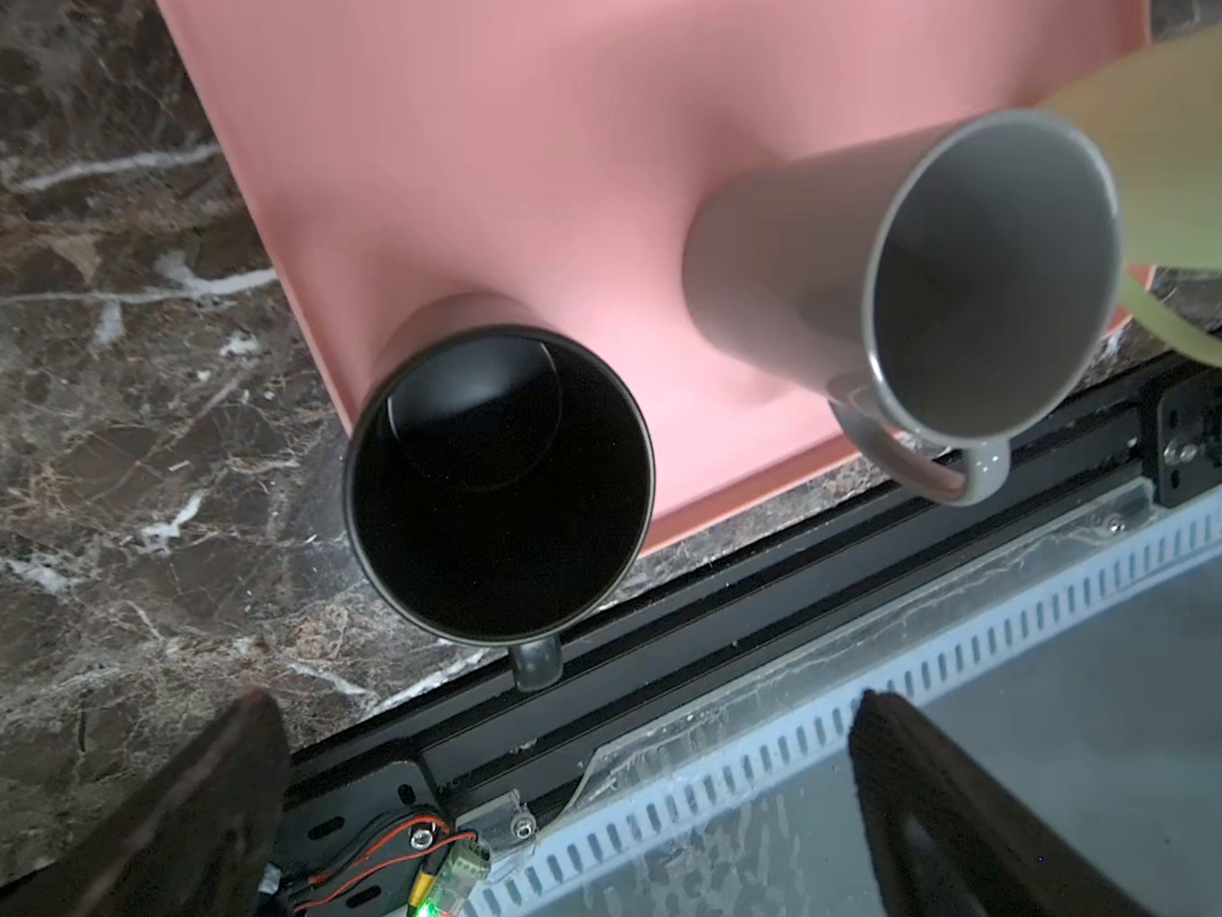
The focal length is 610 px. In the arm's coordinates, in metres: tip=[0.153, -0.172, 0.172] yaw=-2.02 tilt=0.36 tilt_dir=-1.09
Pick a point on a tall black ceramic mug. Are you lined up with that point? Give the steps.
Tall black ceramic mug: at (499, 491)
Where the gripper would land: (476, 448)
Offset right in the image ≈ 0.009 m
Offset up in the image ≈ -0.017 m
Image right, in the arm's axes = (cos(yaw), sin(yaw)) = (cos(-2.02), sin(-2.02)) = (-0.434, -0.901)
Image up, in the arm's axes = (-sin(yaw), cos(yaw)) = (0.901, -0.434)
Move = offset right × image right + offset up × image up = 0.009 × (-0.434, -0.901) + (-0.017) × (0.901, -0.434) = (-0.019, -0.001) m
Goal = tip + move = (0.153, -0.172) + (-0.019, -0.001) = (0.134, -0.173) m
Length of the move = √((-0.019)² + (-0.001)²) = 0.019 m
Lined up (within 0.02 m)? 0.019 < 0.02, so yes
